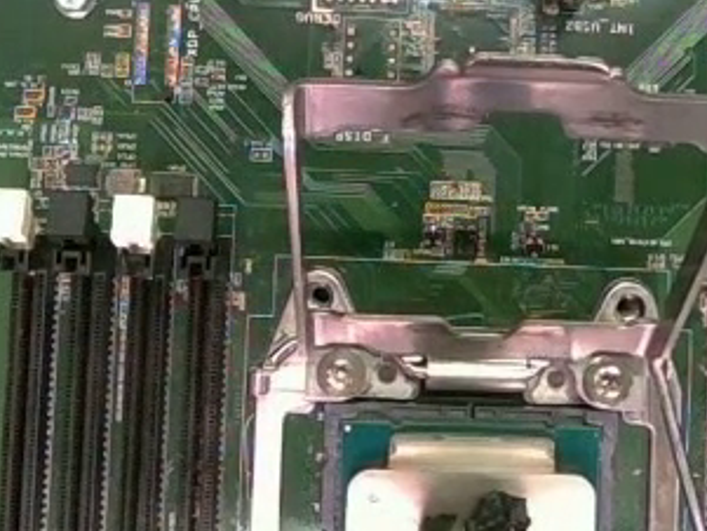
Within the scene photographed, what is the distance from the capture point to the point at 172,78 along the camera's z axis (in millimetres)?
168

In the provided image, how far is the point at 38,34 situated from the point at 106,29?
12 millimetres

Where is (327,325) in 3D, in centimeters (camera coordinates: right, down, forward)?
(-0.4, 1.0, 16.7)

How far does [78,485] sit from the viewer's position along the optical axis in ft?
0.556

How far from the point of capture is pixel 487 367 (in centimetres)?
16.3

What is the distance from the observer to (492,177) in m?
0.168

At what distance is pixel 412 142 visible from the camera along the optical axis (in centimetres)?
16.8

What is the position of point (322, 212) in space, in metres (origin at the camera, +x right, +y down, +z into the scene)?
(-0.005, -0.010, 0.169)

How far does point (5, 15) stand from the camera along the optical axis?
0.552 ft

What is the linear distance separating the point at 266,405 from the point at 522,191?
0.059 metres

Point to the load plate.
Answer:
(520, 88)

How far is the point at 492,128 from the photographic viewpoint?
0.542 ft

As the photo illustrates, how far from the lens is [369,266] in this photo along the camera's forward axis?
6.65 inches

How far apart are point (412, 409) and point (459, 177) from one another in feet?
0.138
